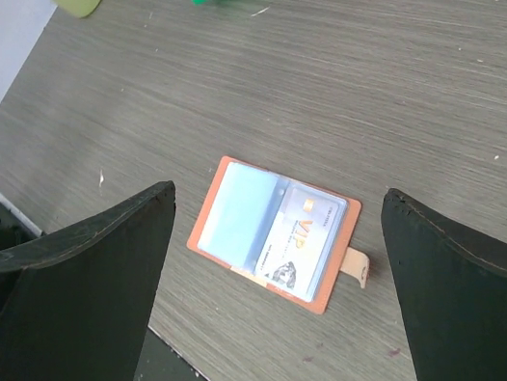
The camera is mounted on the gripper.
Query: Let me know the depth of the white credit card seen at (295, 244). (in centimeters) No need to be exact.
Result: about 35 centimeters
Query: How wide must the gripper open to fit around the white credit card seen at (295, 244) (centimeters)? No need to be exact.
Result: about 5 centimeters
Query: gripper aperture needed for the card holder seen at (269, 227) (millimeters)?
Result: about 102 millimeters
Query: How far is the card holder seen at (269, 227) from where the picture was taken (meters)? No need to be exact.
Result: about 0.36 meters
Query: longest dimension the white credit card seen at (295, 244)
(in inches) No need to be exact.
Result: about 4 inches
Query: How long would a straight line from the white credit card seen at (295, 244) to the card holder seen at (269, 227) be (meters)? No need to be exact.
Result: about 0.03 meters
